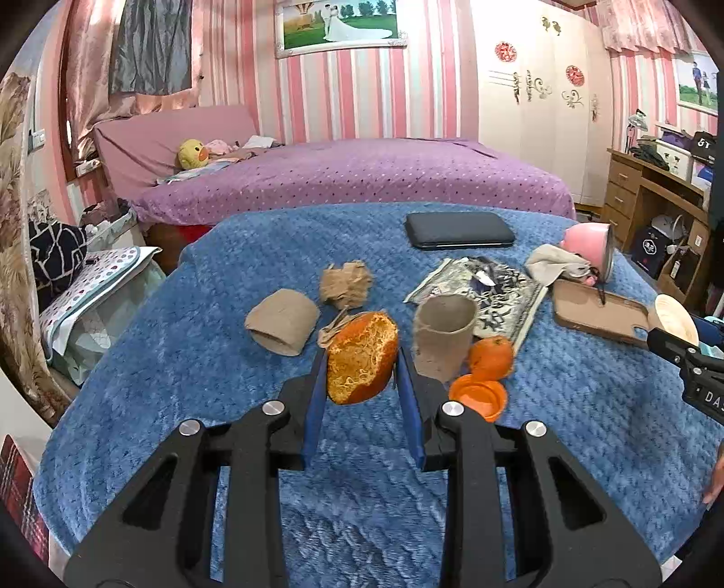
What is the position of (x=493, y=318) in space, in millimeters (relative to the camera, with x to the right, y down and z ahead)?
(115, 26, 224)

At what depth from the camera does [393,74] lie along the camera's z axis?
217.6 centimetres

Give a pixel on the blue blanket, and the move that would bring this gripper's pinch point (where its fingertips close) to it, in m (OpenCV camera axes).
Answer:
[190, 371], offset (-0.145, 0.036, 0.067)

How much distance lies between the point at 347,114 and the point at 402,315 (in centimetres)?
284.5

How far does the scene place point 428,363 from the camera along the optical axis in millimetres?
177

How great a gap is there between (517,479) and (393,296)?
0.231 meters

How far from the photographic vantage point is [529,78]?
5.073 feet

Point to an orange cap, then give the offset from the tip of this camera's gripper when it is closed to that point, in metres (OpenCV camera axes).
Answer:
(478, 394), offset (0.082, 0.040, 0.044)

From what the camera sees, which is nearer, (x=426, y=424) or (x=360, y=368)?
(x=426, y=424)

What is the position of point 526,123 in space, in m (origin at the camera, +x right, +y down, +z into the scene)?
(1.422, -1.414, 1.789)

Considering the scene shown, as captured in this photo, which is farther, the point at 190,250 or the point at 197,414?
the point at 190,250

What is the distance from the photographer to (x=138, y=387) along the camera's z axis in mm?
175

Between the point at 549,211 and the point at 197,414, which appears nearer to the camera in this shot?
the point at 197,414

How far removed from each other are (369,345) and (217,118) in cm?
267.3

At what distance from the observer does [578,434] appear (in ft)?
0.428

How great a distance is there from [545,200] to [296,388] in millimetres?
1147

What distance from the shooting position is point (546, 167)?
1968 mm

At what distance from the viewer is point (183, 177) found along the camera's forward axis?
1.282 meters

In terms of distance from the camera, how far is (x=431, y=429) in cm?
7.0
